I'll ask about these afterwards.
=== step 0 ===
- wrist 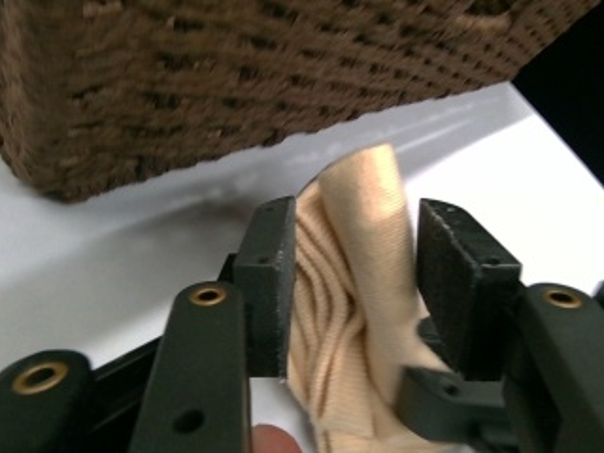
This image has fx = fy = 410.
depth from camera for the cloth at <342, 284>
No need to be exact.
10 cm.
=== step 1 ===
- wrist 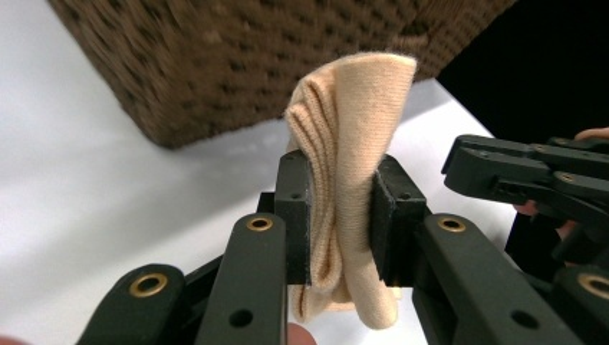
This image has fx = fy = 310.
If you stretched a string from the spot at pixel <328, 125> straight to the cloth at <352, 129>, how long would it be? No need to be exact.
1 cm.
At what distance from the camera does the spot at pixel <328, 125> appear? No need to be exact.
10 cm.
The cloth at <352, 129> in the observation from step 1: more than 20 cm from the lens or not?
No.
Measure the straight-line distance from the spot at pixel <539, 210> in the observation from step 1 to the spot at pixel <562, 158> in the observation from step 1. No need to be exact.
3 cm.
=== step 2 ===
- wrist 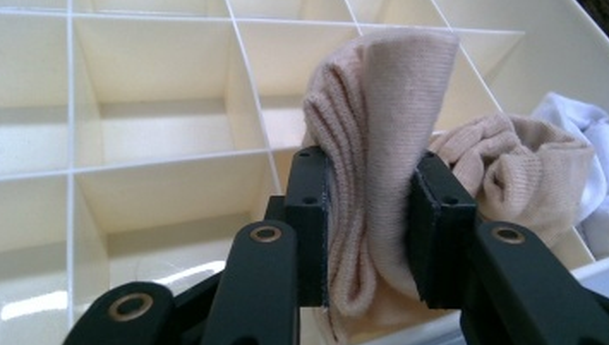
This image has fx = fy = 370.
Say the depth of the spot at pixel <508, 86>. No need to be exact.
22 cm.
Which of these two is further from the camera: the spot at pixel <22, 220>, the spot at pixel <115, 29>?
The spot at pixel <115, 29>.
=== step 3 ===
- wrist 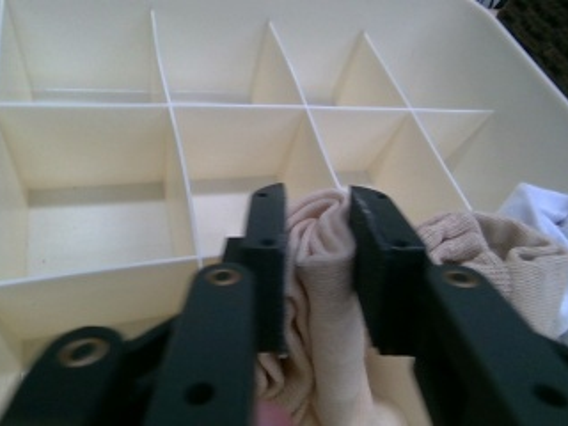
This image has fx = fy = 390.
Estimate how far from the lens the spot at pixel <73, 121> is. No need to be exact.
13 cm.
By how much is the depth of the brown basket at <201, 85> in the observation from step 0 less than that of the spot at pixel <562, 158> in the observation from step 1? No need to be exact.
4 cm.
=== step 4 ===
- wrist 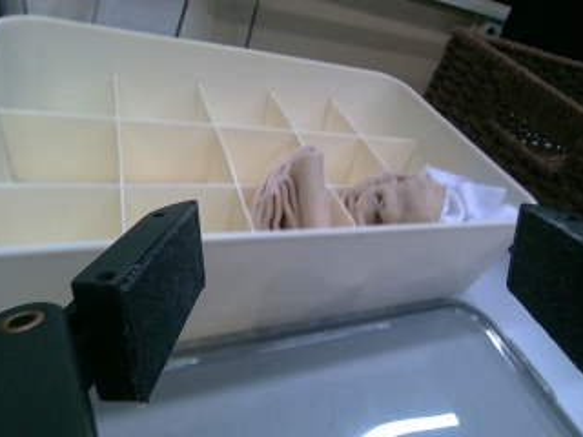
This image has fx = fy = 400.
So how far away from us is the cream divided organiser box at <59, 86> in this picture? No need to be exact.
26 cm.
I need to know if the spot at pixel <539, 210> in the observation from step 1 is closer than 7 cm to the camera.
No.
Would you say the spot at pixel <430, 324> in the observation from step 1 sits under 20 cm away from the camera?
Yes.
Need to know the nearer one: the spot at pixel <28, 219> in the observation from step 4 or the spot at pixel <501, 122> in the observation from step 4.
The spot at pixel <28, 219> in the observation from step 4.
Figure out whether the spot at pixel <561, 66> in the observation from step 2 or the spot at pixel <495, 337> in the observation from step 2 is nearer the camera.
The spot at pixel <495, 337> in the observation from step 2.
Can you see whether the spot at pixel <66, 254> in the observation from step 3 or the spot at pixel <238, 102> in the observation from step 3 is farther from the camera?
The spot at pixel <238, 102> in the observation from step 3.
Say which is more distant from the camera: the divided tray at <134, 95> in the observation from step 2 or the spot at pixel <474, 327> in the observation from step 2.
The divided tray at <134, 95> in the observation from step 2.
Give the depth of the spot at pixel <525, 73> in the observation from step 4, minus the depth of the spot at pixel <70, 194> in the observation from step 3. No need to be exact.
14 cm.
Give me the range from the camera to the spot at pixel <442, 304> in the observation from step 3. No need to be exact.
6 cm.
